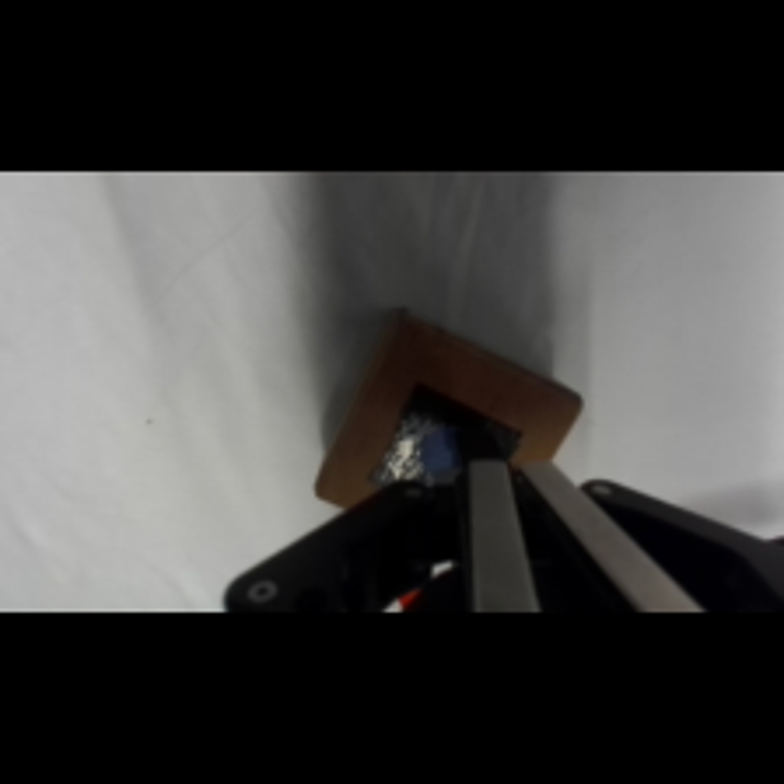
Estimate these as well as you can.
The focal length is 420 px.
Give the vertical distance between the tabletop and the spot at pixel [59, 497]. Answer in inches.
Approximately 0.0 inches.
